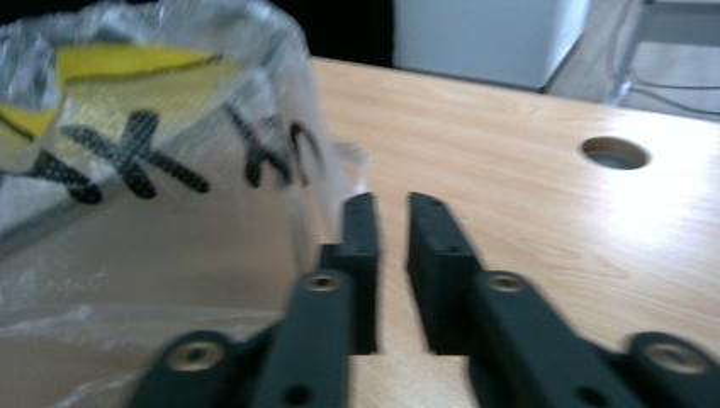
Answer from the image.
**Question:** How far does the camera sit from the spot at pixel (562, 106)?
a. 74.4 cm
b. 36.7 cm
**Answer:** b.

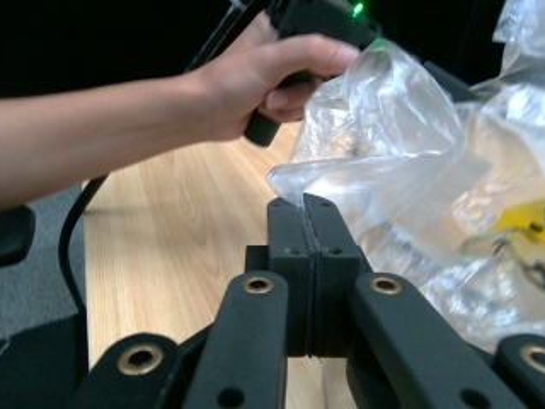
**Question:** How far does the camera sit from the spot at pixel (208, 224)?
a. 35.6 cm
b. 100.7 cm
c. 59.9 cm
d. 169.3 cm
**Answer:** a.

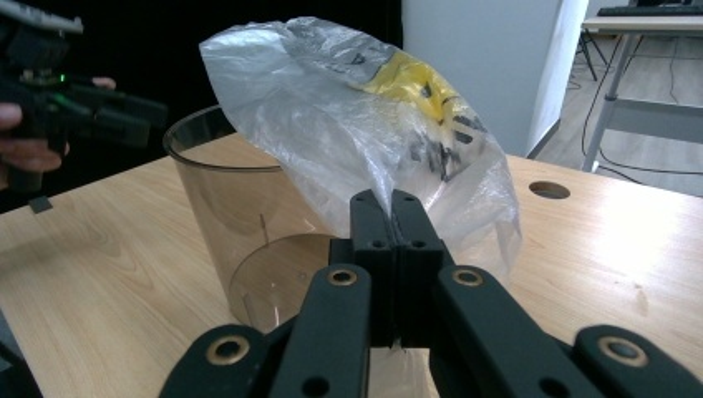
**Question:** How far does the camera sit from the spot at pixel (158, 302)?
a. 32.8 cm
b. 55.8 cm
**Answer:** a.

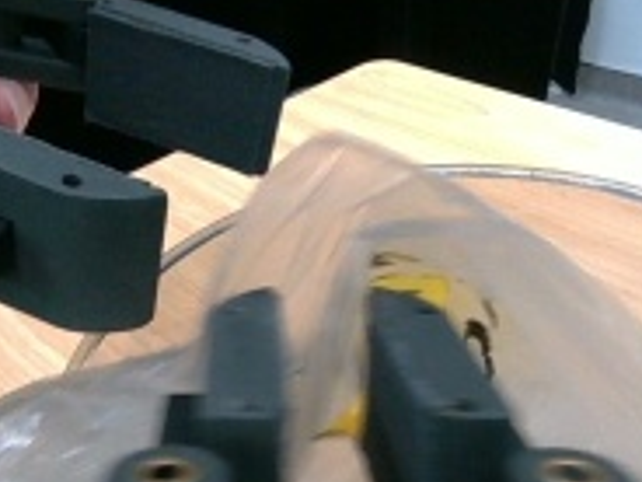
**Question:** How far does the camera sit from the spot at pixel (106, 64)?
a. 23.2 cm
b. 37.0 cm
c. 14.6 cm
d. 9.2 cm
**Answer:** c.

